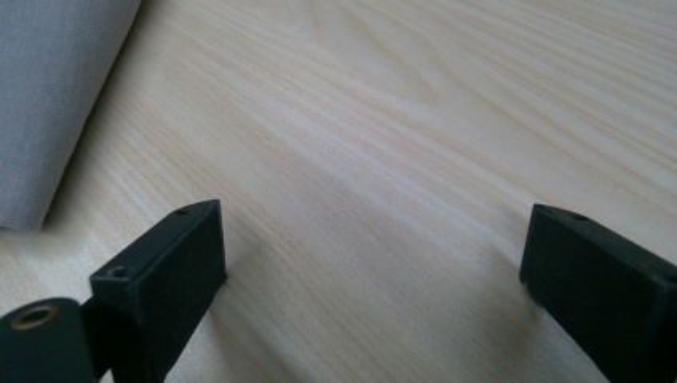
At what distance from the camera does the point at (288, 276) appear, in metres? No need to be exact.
0.10 m
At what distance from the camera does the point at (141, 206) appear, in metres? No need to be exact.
0.11 m
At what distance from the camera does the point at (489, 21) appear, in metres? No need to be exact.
0.15 m
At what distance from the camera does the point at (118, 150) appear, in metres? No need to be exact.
0.12 m
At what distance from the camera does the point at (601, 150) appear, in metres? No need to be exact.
0.12 m
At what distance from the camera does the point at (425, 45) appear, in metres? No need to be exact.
0.15 m
